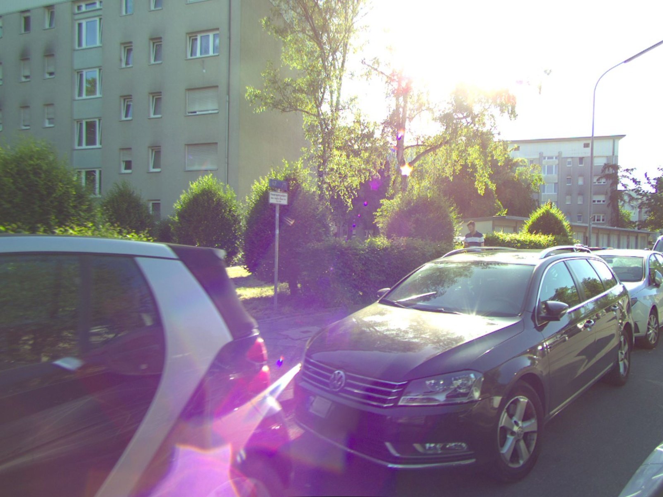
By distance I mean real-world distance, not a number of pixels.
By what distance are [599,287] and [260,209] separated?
21.0 feet

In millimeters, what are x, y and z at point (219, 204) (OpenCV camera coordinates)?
(-3549, -1334, 13071)

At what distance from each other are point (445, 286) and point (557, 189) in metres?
64.1

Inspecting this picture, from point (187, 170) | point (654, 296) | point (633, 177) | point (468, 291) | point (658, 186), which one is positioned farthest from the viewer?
point (633, 177)

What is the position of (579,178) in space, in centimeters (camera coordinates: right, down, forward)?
(3581, -978, 5876)

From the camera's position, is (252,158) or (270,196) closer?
(270,196)

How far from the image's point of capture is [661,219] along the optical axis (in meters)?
44.6

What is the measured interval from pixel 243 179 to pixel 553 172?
54863mm

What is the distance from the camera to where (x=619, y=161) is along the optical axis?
53.4 meters

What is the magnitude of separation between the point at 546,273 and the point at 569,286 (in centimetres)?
22

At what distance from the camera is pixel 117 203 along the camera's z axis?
47.2 ft

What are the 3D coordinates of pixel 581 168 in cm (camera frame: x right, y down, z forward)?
(3608, -1106, 5863)

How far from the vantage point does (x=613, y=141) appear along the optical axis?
57265 mm

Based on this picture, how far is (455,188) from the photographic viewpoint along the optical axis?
32.8 metres

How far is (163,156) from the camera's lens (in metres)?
21.0

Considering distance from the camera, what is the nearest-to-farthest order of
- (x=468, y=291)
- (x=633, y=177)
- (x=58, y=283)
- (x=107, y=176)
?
(x=58, y=283) < (x=468, y=291) < (x=107, y=176) < (x=633, y=177)

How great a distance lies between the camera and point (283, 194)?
776cm

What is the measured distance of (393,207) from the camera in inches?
482

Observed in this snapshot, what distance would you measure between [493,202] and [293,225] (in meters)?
24.9

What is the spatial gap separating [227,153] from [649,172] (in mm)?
49028

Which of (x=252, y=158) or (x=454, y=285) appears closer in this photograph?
(x=454, y=285)

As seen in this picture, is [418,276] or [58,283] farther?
[418,276]

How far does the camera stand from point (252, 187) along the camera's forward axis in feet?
28.8
